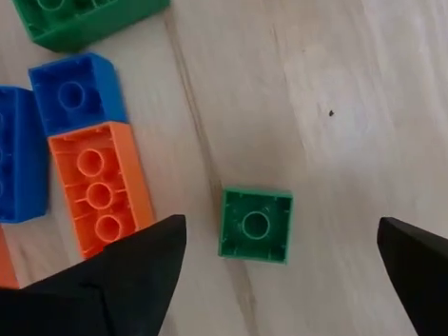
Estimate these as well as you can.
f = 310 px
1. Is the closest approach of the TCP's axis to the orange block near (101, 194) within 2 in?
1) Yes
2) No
2)
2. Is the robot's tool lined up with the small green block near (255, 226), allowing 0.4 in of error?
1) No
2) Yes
1)
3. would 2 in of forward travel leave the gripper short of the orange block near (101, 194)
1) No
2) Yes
1)
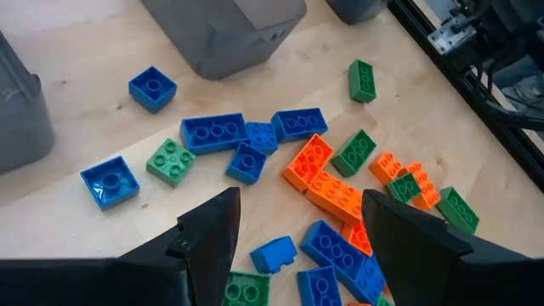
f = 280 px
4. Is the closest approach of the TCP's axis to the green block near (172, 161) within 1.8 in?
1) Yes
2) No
2)
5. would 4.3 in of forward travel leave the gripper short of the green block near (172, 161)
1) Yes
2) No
1)
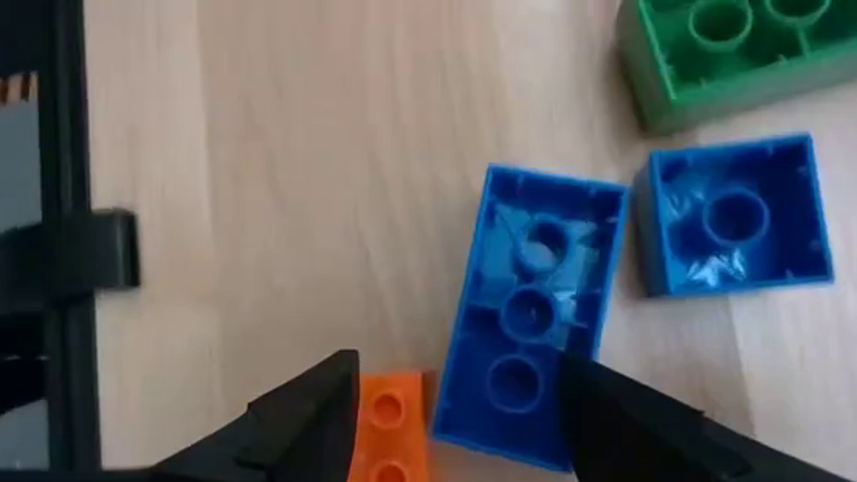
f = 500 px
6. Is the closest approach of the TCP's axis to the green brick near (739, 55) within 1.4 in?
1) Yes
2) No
2)
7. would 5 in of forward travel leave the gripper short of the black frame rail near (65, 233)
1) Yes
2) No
2)
